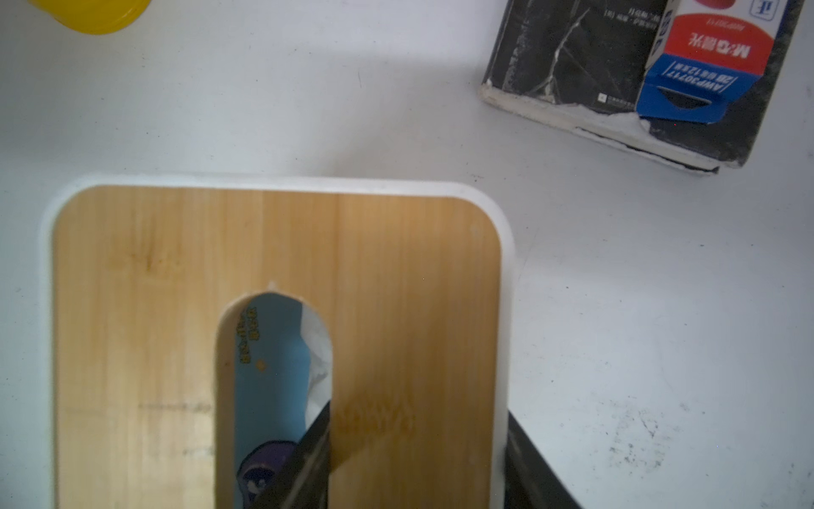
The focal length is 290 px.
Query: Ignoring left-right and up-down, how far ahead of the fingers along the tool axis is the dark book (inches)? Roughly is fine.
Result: 5
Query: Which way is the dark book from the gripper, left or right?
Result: right
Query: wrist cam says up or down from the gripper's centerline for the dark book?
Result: up
